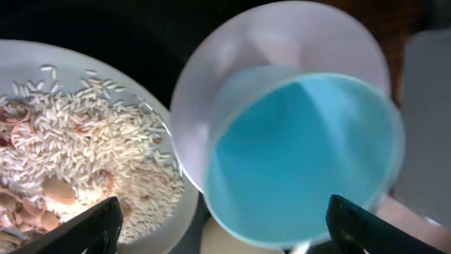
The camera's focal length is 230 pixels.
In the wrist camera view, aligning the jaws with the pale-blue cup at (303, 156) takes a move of forty-four millimetres to the right and two millimetres up.
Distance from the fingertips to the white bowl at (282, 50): ninety-one millimetres.
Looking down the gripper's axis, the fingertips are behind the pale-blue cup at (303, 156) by thirty-seven millimetres.
